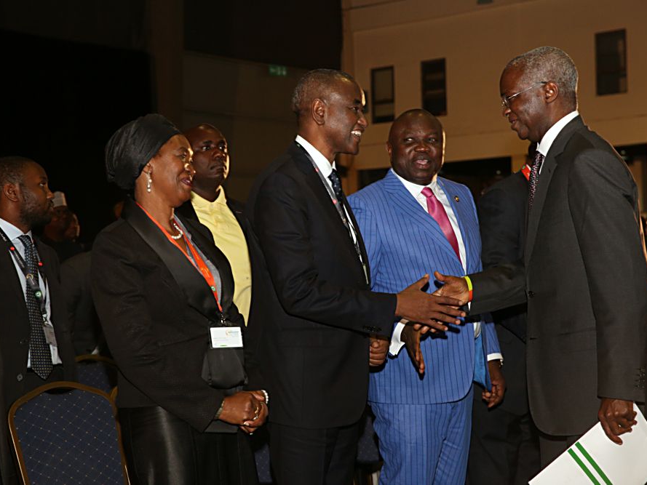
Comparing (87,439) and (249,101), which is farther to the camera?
(249,101)

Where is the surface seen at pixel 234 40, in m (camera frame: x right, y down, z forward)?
(-1.29, -2.94, 11.87)

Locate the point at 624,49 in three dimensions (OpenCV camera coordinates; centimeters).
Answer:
(649, -416, 1775)

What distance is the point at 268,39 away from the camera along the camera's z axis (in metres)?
12.2

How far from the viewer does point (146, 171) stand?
289cm

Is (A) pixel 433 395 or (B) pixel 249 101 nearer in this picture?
(A) pixel 433 395

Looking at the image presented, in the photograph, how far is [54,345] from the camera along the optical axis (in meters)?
4.52

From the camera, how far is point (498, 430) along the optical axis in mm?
3960

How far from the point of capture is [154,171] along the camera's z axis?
289 centimetres

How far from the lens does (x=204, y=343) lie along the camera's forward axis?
277 cm

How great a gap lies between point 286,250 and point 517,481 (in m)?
2.25

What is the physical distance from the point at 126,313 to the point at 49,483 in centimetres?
76

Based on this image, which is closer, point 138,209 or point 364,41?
point 138,209

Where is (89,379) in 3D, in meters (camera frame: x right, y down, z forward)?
(-1.17, 0.69, 4.08)

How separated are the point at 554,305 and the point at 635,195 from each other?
18.0 inches

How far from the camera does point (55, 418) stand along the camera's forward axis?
3019 mm

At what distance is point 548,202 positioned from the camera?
287 cm

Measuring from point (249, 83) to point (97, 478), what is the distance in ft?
35.9

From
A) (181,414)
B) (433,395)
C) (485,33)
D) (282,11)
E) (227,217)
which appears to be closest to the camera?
(181,414)

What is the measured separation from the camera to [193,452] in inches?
108

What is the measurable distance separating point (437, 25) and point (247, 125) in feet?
26.9

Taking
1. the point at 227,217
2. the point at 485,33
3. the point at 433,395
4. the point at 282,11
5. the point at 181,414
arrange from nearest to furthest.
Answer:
the point at 181,414
the point at 433,395
the point at 227,217
the point at 282,11
the point at 485,33

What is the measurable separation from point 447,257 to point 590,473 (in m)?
1.18
